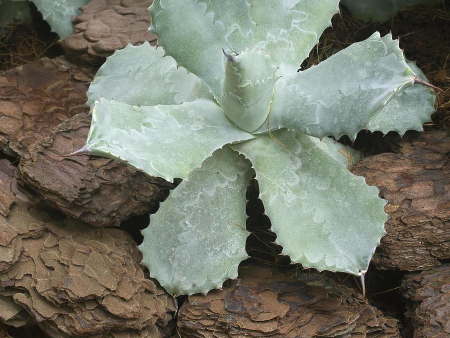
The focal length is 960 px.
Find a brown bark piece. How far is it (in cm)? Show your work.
Pixel: (88, 178)
Endpoints: (27, 151), (153, 208)
Apparent size = sqrt((153 - 27)**2 + (208 - 151)**2) = 138 px
True size ~ 8.9 cm
Depth = focal length * true size / apparent size = 960 * 8.9 / 138 = 61.9 cm
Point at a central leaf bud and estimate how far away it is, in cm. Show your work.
Pixel: (248, 88)
Endpoints: (245, 131), (252, 49)
Apparent size = sqrt((252 - 245)**2 + (131 - 49)**2) = 82 px
True size ~ 4.9 cm
Depth = focal length * true size / apparent size = 960 * 4.9 / 82 = 57.4 cm
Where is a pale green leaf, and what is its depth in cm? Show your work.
Pixel: (161, 135)
Endpoints: (88, 135), (252, 136)
Apparent size = sqrt((252 - 88)**2 + (136 - 135)**2) = 164 px
True size ~ 9.6 cm
Depth = focal length * true size / apparent size = 960 * 9.6 / 164 = 56.2 cm
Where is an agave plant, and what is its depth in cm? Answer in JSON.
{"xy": [252, 115], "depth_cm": 58.0}
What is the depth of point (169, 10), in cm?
58.1
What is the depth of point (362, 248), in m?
0.558
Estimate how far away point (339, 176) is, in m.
0.582
